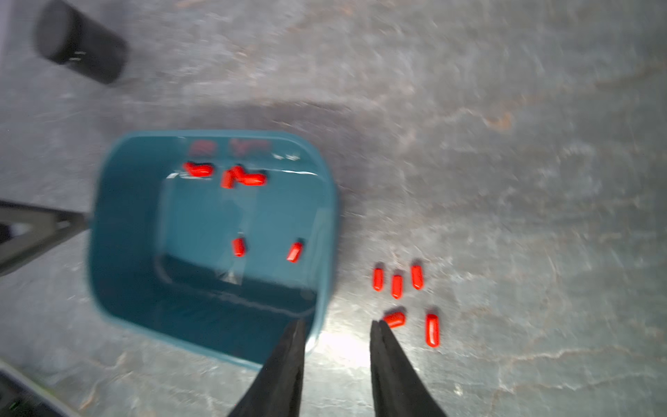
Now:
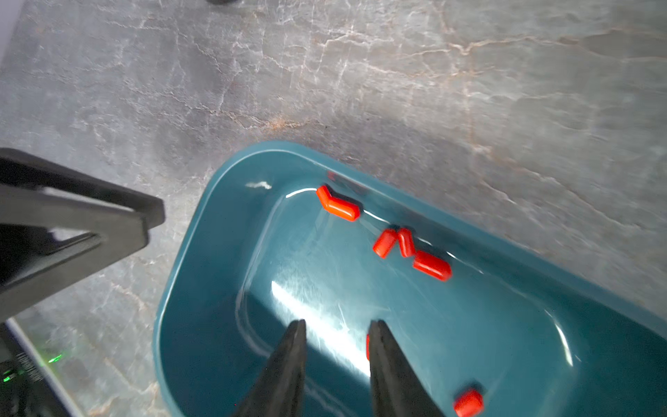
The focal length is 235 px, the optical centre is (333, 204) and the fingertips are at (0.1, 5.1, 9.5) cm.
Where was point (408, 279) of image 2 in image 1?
[247, 195]
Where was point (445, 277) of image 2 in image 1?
[263, 182]
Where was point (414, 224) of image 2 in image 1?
[238, 159]
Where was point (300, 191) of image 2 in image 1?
[177, 173]
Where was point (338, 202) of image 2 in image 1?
[197, 168]
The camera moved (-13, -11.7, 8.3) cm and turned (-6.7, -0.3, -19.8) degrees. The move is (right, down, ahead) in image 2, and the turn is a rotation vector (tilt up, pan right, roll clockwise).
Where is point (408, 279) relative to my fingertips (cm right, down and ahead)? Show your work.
In image 1: (247, 195)
Lens distortion: small
Without the rotation = (247, 195) rotated by (6.7, 0.3, 19.8) degrees = (260, 139)
Parallax in x = 260 - 408 = -148 px
Pixels from centre = 260 - 333 = -73 px
Depth = (focal length × move right - pixels from centre × move ahead) / parallax = (235 × (-13) - (-73) × 8.3) / (-148) = (-3055 - (-605.9)) / (-148) = -2449.1 / (-148) = 16.5 cm
Right of the camera ≈ 5.3 cm
Down from the camera ≈ 5.0 cm
Offset = (right, down, depth) - fingertips = (5.3, 5.0, 16.5) - (0.1, 5.1, 9.5) = (5.2, -0.1, 7.0) cm
Between the fingers? no
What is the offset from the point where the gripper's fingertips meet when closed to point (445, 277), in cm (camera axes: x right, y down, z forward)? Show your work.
In image 1: (263, 182)
Lens distortion: small
Without the rotation = (263, 182) rotated by (6.7, 0.3, 19.8) degrees = (279, 132)
Parallax in x = 279 - 445 = -166 px
Pixels from centre = 279 - 333 = -54 px
Depth = (focal length × move right - pixels from centre × move ahead) / parallax = (235 × (-13) - (-54) × 8.3) / (-166) = (-3055 - (-448.2)) / (-166) = -2606.8 / (-166) = 15.7 cm
Right of the camera ≈ 7.4 cm
Down from the camera ≈ 4.6 cm
Offset = (right, down, depth) - fingertips = (7.4, 4.6, 15.7) - (0.1, 5.1, 9.5) = (7.3, -0.5, 6.2) cm
Between the fingers? no
